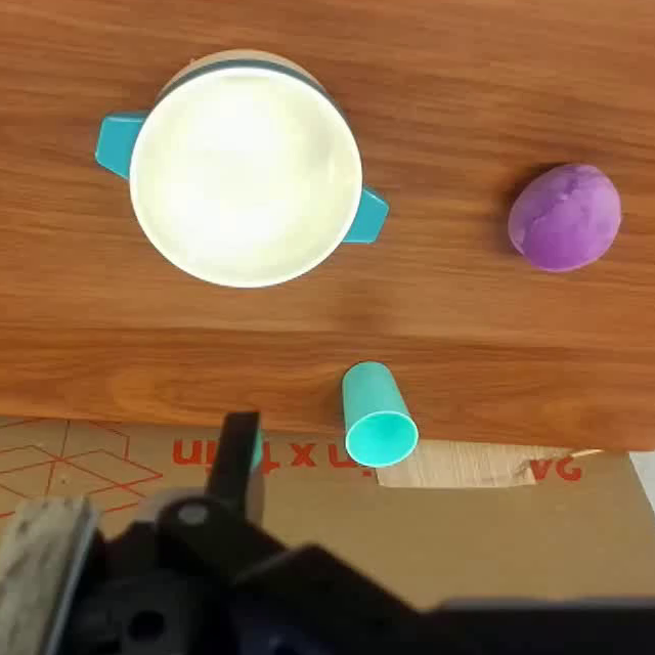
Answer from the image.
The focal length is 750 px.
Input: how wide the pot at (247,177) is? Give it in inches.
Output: 4.9 in
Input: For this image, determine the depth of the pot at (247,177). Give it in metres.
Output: 0.436 m
